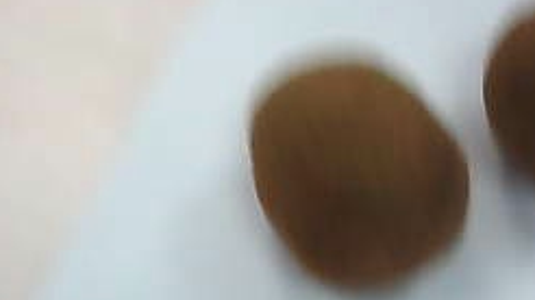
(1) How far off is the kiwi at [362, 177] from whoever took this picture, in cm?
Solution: I'd say 26.1 cm.
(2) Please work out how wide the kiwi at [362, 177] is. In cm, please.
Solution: 5.4 cm, roughly.
